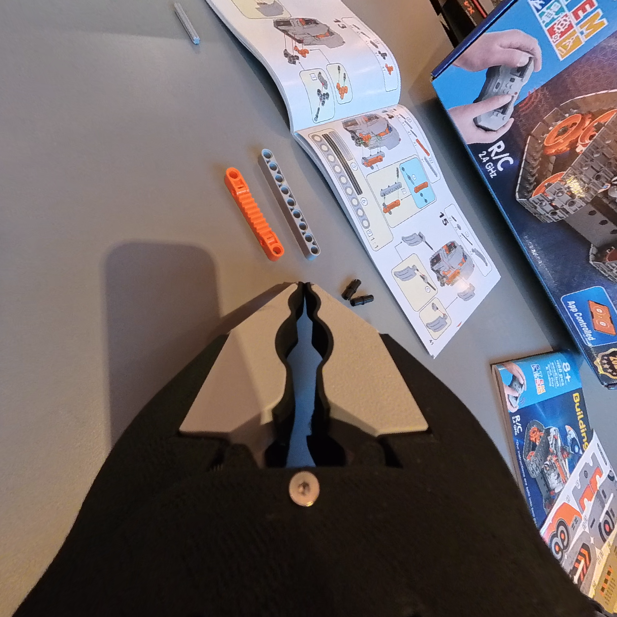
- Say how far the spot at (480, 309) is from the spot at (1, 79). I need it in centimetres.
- 32.1 centimetres
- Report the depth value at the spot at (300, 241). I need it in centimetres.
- 15.8 centimetres
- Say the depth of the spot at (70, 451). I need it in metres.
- 0.100 metres
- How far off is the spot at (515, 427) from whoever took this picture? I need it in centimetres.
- 20.4 centimetres
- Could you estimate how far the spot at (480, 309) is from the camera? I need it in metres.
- 0.223 metres
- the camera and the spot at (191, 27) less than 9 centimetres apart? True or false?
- false
